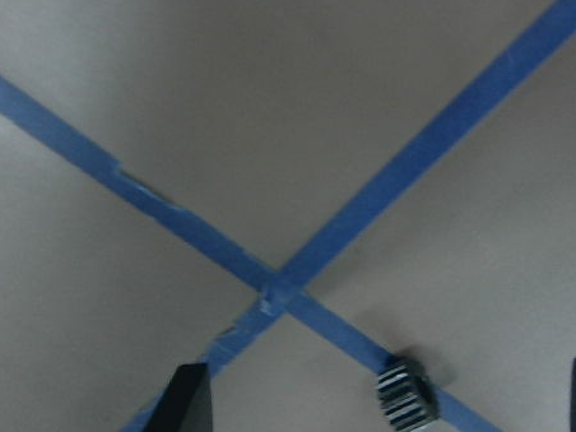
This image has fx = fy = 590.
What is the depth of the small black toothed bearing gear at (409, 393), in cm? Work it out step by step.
Physical size ≈ 1.8 cm
Edges: (381, 408), (430, 383)
Apparent size = √((430 - 381)² + (408 - 383)²) = 55 px
Distance from the camera = focal length · physical size / apparent size = 590 · 1.8 / 55 = 19.3 cm
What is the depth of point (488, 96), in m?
0.149
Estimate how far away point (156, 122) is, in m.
0.153
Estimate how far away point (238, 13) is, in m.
0.140
